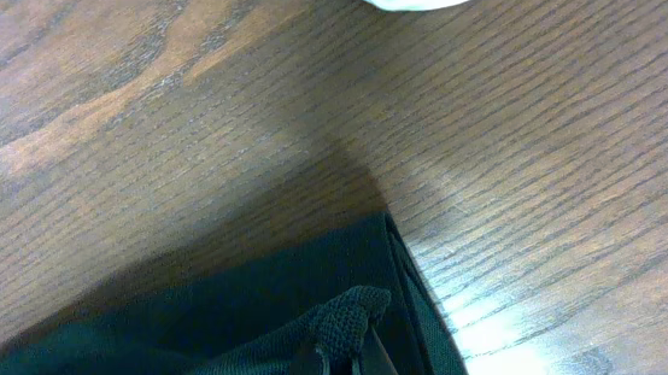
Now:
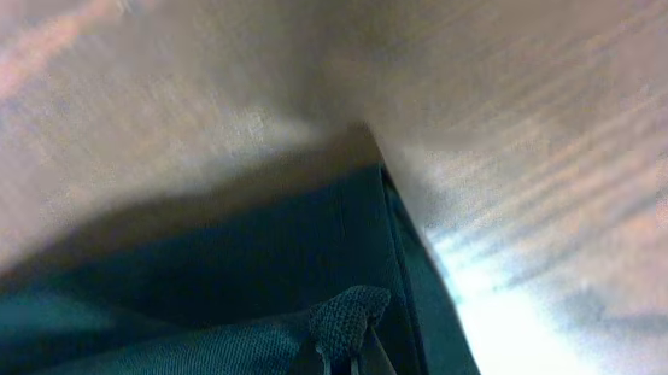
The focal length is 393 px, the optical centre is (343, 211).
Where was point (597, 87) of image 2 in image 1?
[597, 159]
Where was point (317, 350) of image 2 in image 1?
on the gripper
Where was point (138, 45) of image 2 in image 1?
[174, 114]
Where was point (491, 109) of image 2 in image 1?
[498, 177]
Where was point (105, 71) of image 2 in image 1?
[144, 137]
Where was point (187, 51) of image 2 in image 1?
[219, 121]
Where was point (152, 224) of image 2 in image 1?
[179, 276]
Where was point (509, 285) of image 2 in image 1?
[519, 340]
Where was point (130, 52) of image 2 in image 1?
[168, 121]
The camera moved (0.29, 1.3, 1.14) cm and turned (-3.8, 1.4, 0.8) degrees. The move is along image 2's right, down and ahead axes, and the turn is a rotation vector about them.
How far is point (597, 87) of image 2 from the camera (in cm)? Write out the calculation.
In image 1: (597, 159)
Lens distortion: small
Corrected for the turn = (597, 159) rotated by (3.8, -1.4, -0.8) degrees = (585, 130)
Disparity in y = 130 − 87 = 43 px
Pixels from centre = 130 − 211 = -81 px
Depth = (focal length × move down − pixels from centre × move ahead) ÷ disparity = (393 × 1.3 − (-81) × 1.14) ÷ 43 = (510.9 − (-92.34)) ÷ 43 = 603.24 ÷ 43 = 14.0 cm
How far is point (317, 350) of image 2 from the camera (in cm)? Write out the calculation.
In image 1: it moves with the camera, so can't triangulate
Estimated depth ≈ 7.8 cm
